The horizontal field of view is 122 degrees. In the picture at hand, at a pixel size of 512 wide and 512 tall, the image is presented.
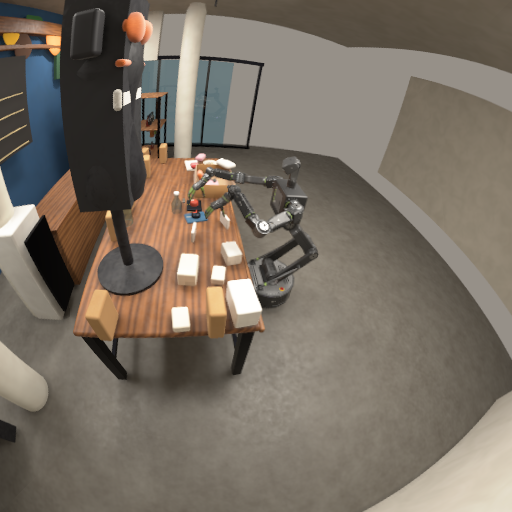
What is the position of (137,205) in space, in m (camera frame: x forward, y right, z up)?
(1.893, -1.032, 0.440)

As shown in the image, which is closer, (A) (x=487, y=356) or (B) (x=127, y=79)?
(B) (x=127, y=79)

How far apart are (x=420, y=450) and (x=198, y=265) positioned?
250.0cm

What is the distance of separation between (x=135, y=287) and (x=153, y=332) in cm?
30.1

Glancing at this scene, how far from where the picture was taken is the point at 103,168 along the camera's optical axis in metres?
0.79

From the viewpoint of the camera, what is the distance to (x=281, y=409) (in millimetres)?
1597

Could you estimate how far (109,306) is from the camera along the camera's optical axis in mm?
990

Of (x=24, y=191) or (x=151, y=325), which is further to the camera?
(x=24, y=191)

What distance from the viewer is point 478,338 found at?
7.607 feet

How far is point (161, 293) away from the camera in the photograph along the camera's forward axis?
1.29m

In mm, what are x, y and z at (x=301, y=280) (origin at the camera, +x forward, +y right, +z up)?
(2685, 515, -277)

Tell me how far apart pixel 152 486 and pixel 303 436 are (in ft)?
3.83

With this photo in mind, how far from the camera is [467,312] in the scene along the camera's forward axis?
2.69 metres

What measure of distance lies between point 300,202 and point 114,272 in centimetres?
130.1

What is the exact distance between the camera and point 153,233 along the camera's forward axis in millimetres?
1656

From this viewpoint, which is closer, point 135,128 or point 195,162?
point 135,128

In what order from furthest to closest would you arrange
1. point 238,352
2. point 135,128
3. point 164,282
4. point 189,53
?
point 189,53, point 238,352, point 164,282, point 135,128

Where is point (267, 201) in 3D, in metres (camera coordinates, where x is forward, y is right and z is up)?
(3.914, 0.190, 0.902)

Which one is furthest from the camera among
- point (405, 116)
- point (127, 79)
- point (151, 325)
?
point (405, 116)

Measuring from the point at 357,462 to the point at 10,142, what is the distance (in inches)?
181.95

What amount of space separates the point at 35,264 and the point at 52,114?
3411 millimetres

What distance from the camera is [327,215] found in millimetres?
3925

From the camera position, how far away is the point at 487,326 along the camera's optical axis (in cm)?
251.2
